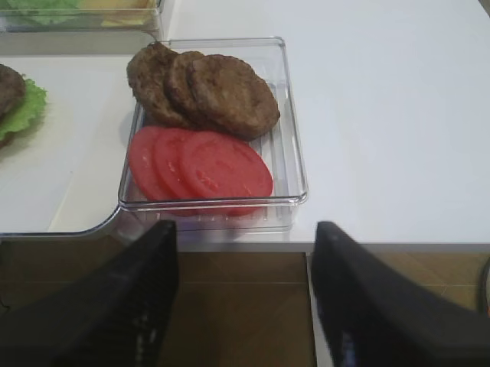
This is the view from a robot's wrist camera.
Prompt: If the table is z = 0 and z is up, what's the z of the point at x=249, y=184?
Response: Roughly 2.2cm

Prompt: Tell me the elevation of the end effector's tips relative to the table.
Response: Roughly 15.3cm

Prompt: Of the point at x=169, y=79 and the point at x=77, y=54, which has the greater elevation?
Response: The point at x=169, y=79

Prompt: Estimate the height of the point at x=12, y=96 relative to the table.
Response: Roughly 3.9cm

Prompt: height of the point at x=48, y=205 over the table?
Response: Roughly 0.0cm

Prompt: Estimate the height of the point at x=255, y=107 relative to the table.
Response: Roughly 3.1cm

